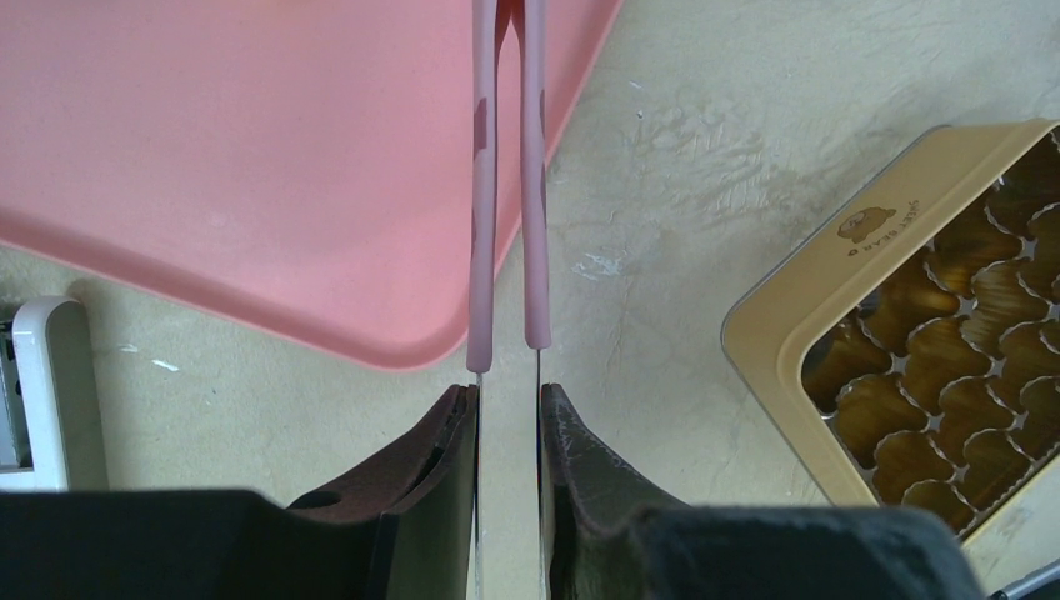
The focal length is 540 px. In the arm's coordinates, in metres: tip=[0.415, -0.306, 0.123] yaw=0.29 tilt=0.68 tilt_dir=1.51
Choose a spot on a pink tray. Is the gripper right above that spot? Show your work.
Pink tray: pixel (236, 134)
Going straight down, the gripper lands at: (462, 319)
Offset right in the image ≈ -0.083 m
Offset up in the image ≈ 0.077 m
Image right, in the arm's axes = (cos(yaw), sin(yaw)) = (cos(0.29), sin(0.29)) = (0.958, 0.286)
Image up, in the arm's axes = (-sin(yaw), cos(yaw)) = (-0.286, 0.958)
Move = offset right * image right + offset up * image up = -0.083 * (0.958, 0.286) + 0.077 * (-0.286, 0.958) = (-0.102, 0.050) m
New position = tip + move = (0.415, -0.306) + (-0.102, 0.050) = (0.313, -0.256) m
Distance to move = sqrt((-0.102)^2 + 0.050^2) = 0.114 m
Lined up (within 0.02 m)? 0.114 >= 0.02, so no
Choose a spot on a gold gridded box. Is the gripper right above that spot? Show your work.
Gold gridded box: pixel (893, 338)
Going straight down, the gripper lands at: (462, 319)
Offset right in the image ≈ 0.207 m
Offset up in the image ≈ -0.014 m
Image right, in the arm's axes = (cos(yaw), sin(yaw)) = (cos(0.29), sin(0.29)) = (0.958, 0.286)
Image up, in the arm's axes = (-sin(yaw), cos(yaw)) = (-0.286, 0.958)
Move = offset right * image right + offset up * image up = 0.207 * (0.958, 0.286) + (-0.014) * (-0.286, 0.958) = (0.202, 0.046) m
New position = tip + move = (0.415, -0.306) + (0.202, 0.046) = (0.617, -0.260) m
Distance to move = sqrt(0.202^2 + 0.046^2) = 0.207 m
Lined up (within 0.02 m)? 0.207 >= 0.02, so no
